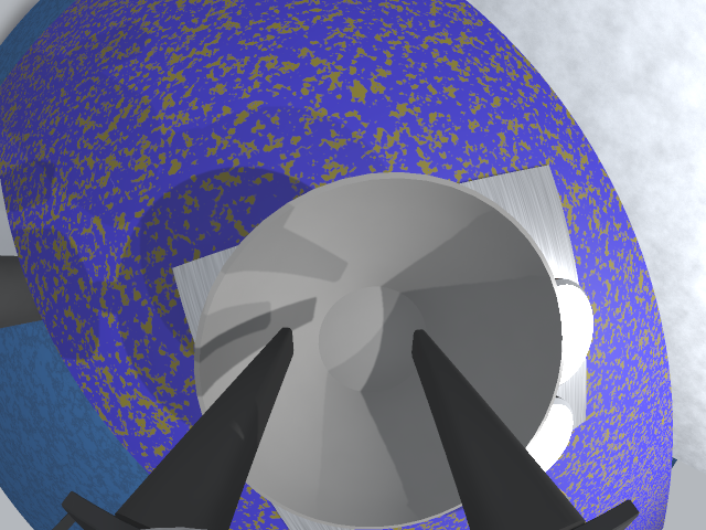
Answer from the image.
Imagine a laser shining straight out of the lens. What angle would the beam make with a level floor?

about 85°

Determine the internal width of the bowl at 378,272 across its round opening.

about 170 millimetres

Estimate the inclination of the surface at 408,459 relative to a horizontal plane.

about 58°

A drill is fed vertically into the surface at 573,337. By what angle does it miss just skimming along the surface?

about 90°

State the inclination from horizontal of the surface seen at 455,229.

about 63°

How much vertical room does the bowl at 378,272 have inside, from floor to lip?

about 81 millimetres

